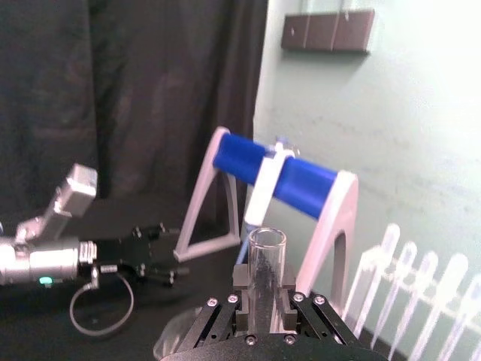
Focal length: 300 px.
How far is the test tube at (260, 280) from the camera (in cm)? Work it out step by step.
Real span ≈ 1.5 cm
Edge pixels: (249, 280), (281, 281)
Apparent span = sqrt((281 - 249)^2 + (281 - 280)^2) = 32 px
Depth = focal length * real span / apparent span = 300 * 1.5 / 32 = 14.1 cm
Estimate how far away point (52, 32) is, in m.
0.612
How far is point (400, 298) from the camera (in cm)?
74.3
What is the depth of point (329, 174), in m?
0.401
